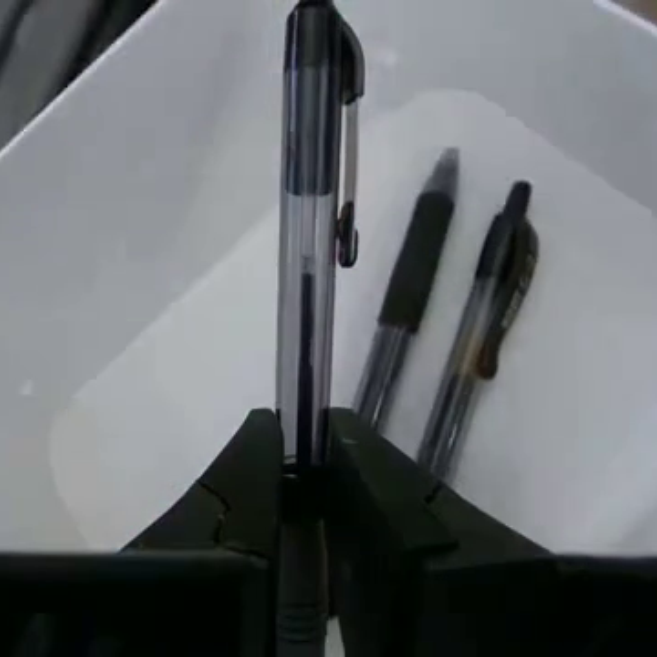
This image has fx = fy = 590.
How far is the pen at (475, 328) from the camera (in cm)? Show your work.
Physical span ≈ 1.1 cm
Edge pixels: (460, 323), (504, 337)
Span in pixels = √((504 − 460)² + (337 − 323)²) = 46 px
Distance from the camera = focal length × physical span / span in pixels = 590 × 1.1 / 46 = 14.1 cm
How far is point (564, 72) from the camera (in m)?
0.144
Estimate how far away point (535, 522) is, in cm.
14.1
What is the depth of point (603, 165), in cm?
15.8
